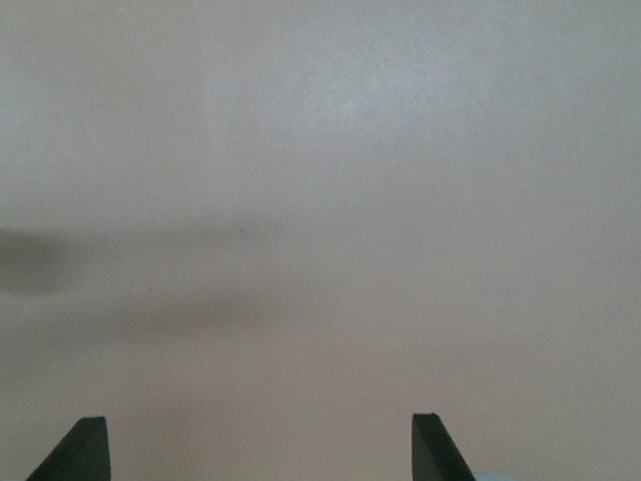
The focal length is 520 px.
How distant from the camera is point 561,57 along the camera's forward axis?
0.611 meters

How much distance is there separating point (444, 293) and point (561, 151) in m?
0.222

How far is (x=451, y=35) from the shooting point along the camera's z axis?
1.965 feet

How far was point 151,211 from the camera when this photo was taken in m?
0.616

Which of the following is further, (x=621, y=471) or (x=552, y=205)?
(x=621, y=471)

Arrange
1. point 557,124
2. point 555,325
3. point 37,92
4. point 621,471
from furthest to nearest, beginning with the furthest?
point 621,471, point 555,325, point 557,124, point 37,92

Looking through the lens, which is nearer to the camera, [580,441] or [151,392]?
[151,392]

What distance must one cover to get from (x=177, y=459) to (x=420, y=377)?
1.114 ft

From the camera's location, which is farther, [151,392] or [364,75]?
[151,392]

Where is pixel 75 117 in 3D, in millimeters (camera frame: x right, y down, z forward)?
(-289, -144, 590)

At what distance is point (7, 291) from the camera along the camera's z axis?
62.4 centimetres

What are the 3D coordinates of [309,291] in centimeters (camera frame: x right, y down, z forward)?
(-1.4, 6.3, 64.6)

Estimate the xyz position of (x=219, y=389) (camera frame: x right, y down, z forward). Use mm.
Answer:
(-132, 194, 664)

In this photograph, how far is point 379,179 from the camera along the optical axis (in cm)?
62.5

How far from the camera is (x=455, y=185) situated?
0.632 metres

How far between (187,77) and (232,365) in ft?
1.178

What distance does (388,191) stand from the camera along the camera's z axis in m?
0.628

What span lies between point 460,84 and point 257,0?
0.831 ft

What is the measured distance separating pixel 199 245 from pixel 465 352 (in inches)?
14.40

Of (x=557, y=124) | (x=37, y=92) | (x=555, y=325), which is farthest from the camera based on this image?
(x=555, y=325)

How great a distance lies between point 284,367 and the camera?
663mm

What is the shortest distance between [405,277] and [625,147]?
12.10 inches

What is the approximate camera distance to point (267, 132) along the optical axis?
60.6cm
